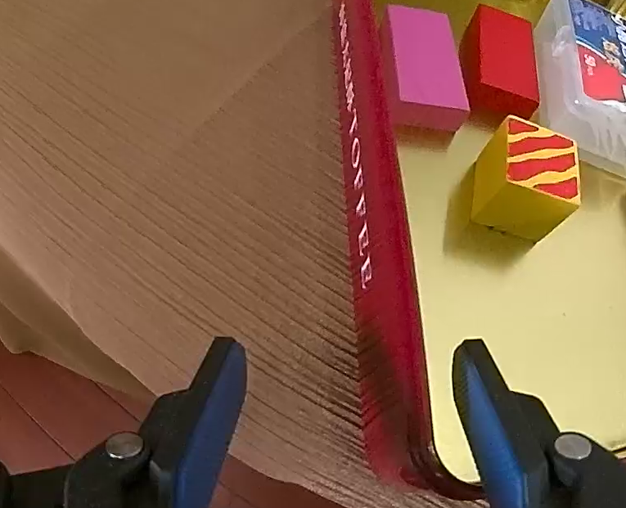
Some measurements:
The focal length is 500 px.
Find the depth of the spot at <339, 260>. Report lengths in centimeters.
It's roughly 18.2 cm from the lens.
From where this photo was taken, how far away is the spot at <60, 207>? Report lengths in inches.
7.1 in.
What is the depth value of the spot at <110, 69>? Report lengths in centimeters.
20.7 cm or so.
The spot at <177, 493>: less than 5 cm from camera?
no
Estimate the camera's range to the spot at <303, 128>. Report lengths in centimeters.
20.3 cm, roughly.
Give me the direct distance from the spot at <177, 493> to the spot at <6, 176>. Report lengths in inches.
About 6.7 in, straight-line.
